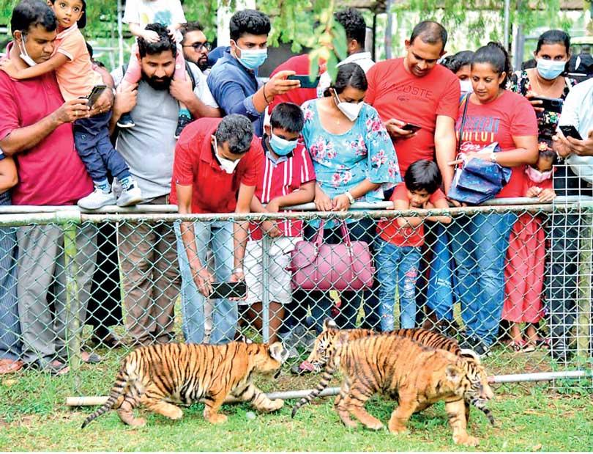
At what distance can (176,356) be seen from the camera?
14.5 feet

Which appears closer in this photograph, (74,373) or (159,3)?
(74,373)

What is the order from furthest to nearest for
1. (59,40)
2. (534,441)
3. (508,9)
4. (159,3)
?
(508,9) > (159,3) > (59,40) > (534,441)

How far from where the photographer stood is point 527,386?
4.98 meters

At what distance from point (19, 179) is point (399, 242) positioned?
2.42 meters

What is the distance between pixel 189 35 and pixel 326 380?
391cm

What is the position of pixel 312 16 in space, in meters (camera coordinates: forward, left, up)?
(3.15, -0.06, 0.81)

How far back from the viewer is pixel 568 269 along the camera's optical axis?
5.26 metres

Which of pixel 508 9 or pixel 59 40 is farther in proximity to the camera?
pixel 508 9

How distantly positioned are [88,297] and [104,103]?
121 centimetres

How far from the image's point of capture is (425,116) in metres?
5.52

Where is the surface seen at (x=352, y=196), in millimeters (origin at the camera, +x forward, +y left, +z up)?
(5164, -353, 194)

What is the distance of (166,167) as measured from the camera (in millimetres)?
5336

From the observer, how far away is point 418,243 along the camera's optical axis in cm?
527

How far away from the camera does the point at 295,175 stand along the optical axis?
523 cm

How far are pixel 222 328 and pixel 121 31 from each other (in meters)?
7.46

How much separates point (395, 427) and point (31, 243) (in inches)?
95.6

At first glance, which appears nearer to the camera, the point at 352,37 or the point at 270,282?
the point at 270,282

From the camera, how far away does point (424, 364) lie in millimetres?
4281

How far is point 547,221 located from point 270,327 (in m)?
1.90

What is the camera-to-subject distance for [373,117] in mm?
5238

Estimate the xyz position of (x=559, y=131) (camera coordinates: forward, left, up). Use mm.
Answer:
(5148, -1654, 598)

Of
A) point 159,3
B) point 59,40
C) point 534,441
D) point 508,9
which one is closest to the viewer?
point 534,441
